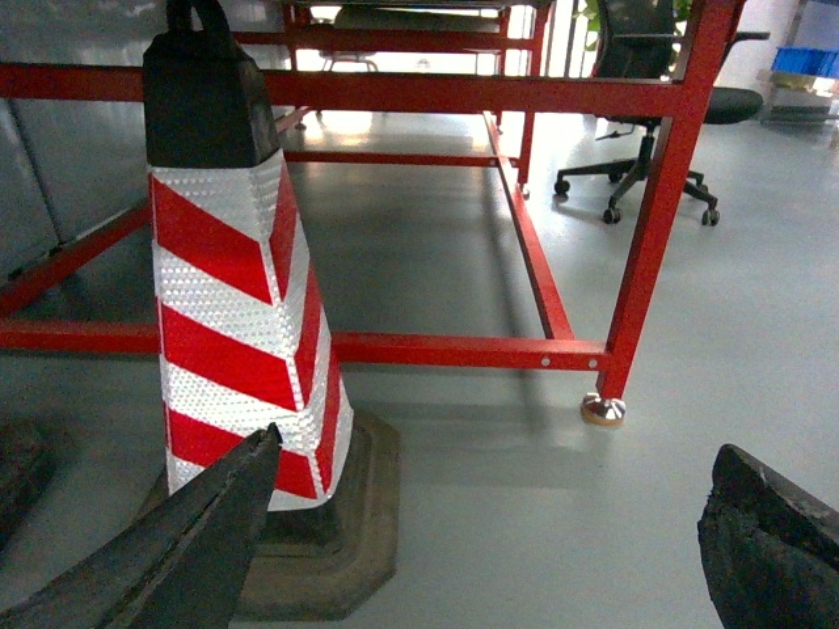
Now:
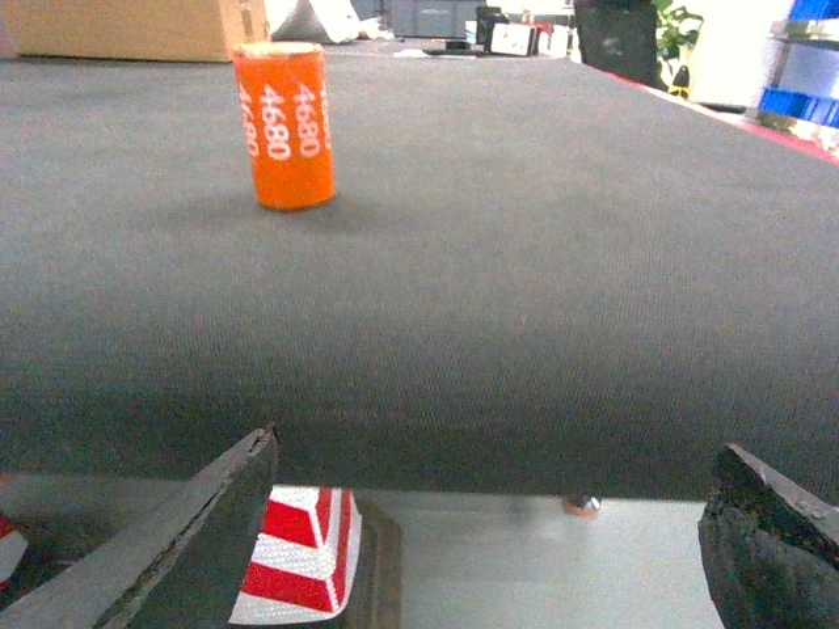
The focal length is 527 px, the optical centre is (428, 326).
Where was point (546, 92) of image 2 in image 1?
out of view
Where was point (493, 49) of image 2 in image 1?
out of view
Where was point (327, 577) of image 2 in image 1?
[309, 451]
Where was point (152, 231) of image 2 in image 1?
out of view
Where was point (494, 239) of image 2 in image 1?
out of view
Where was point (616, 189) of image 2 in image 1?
out of view
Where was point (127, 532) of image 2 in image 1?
on the gripper
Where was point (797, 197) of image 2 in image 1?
out of view
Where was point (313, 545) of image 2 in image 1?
[294, 407]
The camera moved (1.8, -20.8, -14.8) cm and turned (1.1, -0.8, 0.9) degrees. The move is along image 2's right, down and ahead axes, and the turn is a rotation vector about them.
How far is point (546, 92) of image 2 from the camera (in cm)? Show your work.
Same point in image 1: out of view, so can't triangulate
Depth ~ 79.1 cm
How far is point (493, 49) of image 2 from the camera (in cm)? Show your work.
Same point in image 1: out of view, so can't triangulate
Depth ~ 146.0 cm
